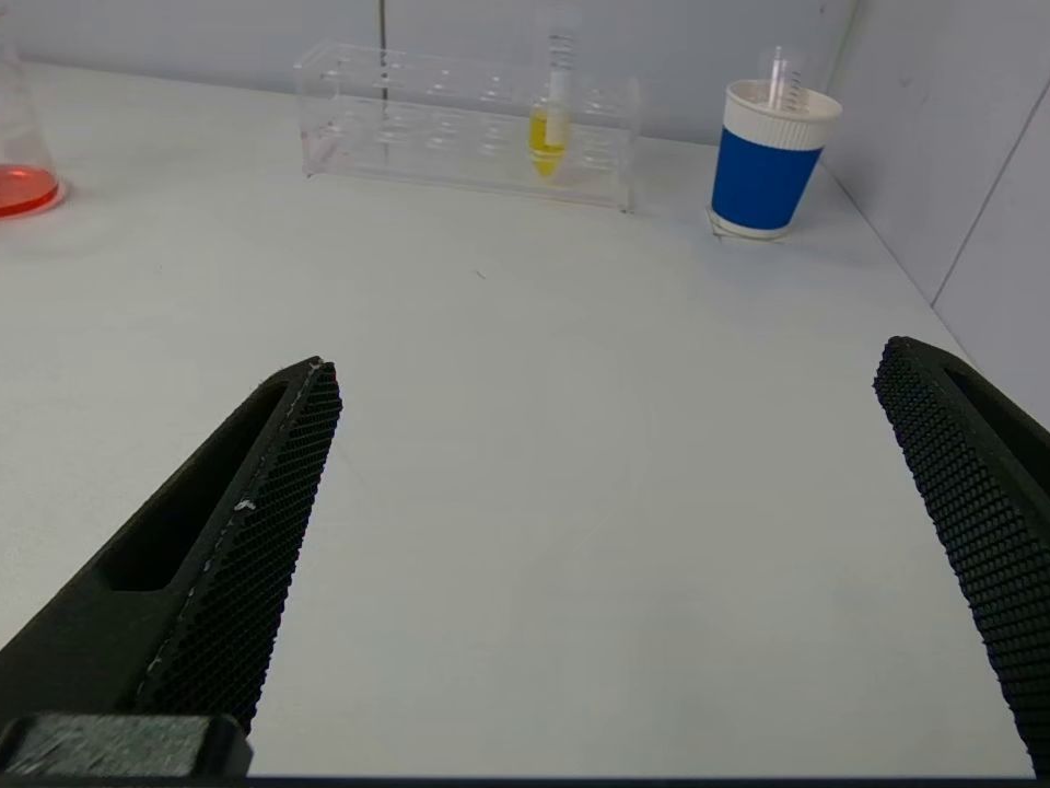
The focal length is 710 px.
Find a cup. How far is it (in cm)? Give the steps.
Pixel: (772, 138)
Edge pixels: (752, 237), (782, 108)
Apparent size = √((782 − 752)² + (237 − 108)²) = 132 px
Real size ≈ 8.9 cm
Depth = focal length × real size ÷ apparent size = 710 × 8.9 ÷ 132 = 47.9 cm
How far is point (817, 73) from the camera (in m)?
0.65
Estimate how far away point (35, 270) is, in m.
0.38
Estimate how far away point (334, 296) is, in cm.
39.2
